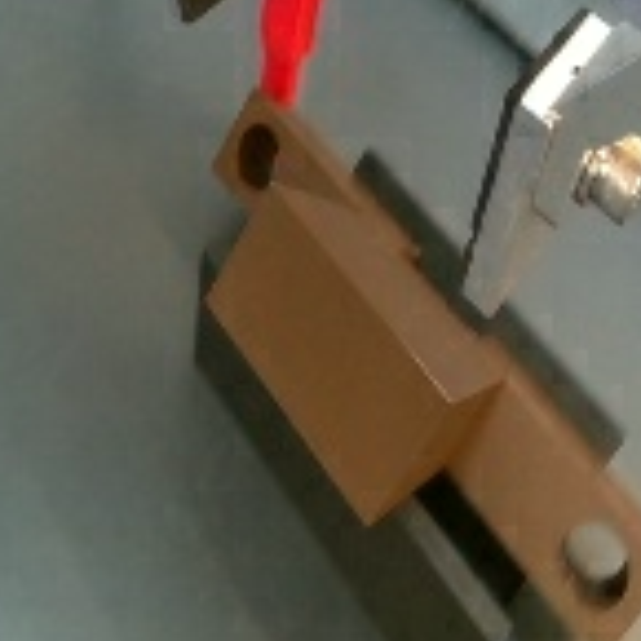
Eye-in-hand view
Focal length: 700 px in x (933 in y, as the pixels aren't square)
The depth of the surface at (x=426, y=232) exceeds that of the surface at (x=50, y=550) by four centimetres.
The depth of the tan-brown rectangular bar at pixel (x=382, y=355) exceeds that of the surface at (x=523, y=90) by five centimetres.
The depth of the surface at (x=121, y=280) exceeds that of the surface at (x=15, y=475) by four centimetres.
